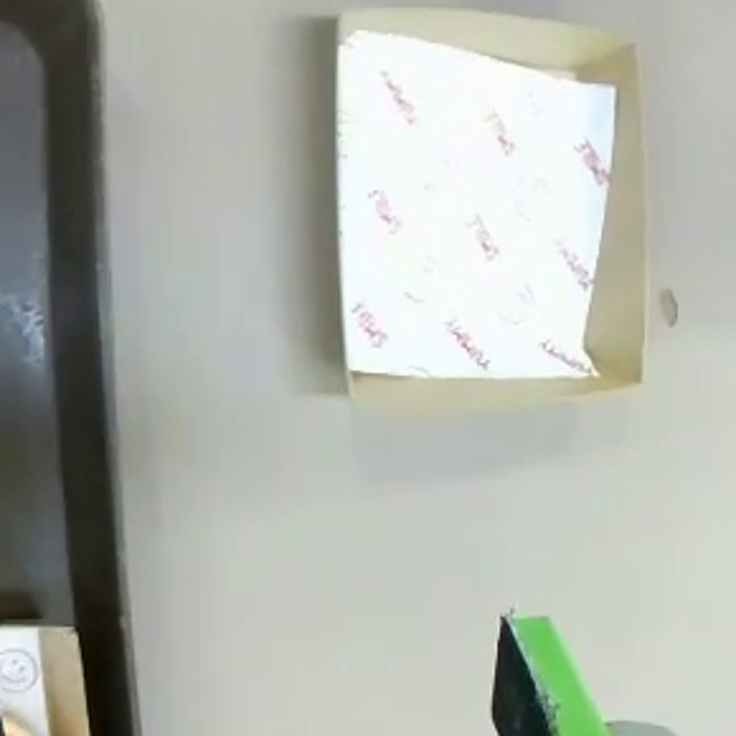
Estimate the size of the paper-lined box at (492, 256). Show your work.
True size ≈ 15.5 cm
Edges: (492, 13), (492, 404)
Apparent size = 404 − 13 = 391 px
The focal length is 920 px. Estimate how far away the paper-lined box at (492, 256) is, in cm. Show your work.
Distance = focal length × true size ÷ apparent size = 920 × 15.5 ÷ 391 = 36.5 cm
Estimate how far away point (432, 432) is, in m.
0.362
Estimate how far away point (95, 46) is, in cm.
28.8
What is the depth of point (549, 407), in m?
0.377
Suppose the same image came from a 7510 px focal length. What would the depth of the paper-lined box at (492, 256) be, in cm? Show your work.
Distance = focal length × true size ÷ apparent size = 7510 × 15.5 ÷ 391 = 297.7 cm
